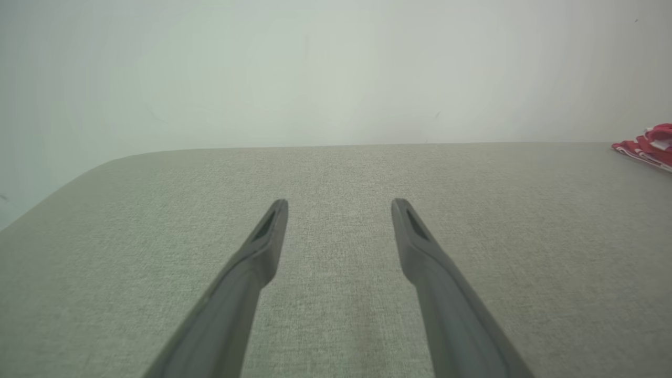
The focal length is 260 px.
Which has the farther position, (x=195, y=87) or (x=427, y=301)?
(x=195, y=87)

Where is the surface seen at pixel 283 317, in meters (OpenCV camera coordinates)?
(-0.034, 0.076, 0.163)

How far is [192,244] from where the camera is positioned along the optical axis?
0.214 m

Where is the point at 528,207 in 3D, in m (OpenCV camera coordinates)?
(0.194, 0.007, 0.252)

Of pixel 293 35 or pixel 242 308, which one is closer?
pixel 242 308

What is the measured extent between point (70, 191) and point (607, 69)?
38.61 inches

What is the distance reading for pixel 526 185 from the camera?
0.287m

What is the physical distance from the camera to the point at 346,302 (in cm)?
17.1

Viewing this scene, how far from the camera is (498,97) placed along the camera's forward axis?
0.539 metres

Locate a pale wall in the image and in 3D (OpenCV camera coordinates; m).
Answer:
(336, 68), at (0.001, -0.254, 0.491)

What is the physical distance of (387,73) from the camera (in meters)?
0.501

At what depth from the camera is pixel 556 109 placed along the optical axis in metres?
0.557

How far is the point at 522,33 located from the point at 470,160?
13.47 inches

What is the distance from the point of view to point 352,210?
0.812 feet

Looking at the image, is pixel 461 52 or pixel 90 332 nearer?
pixel 90 332

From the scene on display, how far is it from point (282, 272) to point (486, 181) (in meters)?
0.249

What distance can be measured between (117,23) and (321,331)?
1.984 feet

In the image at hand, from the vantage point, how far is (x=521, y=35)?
0.475m
